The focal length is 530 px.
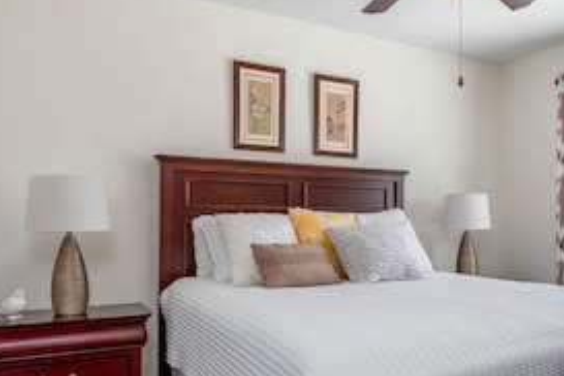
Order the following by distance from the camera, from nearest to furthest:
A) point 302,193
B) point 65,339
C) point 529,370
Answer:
point 529,370 < point 65,339 < point 302,193

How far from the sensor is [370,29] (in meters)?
3.93

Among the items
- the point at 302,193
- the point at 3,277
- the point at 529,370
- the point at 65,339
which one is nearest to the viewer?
the point at 529,370

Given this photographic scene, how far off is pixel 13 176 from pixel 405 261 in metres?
2.18

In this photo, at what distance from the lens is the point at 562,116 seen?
380 centimetres

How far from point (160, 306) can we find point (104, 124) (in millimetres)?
1108

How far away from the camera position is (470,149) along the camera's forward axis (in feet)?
14.5

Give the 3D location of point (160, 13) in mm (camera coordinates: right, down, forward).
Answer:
(-683, -1047, 3520)

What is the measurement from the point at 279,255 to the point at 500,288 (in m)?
1.17

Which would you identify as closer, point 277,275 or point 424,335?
point 424,335

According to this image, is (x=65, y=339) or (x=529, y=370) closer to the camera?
(x=529, y=370)

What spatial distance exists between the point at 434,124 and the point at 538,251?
1363 millimetres

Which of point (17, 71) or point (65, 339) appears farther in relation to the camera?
point (17, 71)

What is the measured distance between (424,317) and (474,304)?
353 millimetres

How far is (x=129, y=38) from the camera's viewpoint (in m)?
3.45

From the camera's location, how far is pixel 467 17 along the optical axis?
11.7 feet

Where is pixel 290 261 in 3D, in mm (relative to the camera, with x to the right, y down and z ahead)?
(76, 402, 2838)

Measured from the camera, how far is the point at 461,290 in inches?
95.2

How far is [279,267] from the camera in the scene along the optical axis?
2803 millimetres

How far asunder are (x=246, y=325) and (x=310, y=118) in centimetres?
220

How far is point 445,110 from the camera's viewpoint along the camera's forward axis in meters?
4.33

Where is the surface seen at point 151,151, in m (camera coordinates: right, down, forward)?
(-0.74, -0.20, 3.45)

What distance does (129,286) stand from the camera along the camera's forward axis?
10.9 ft
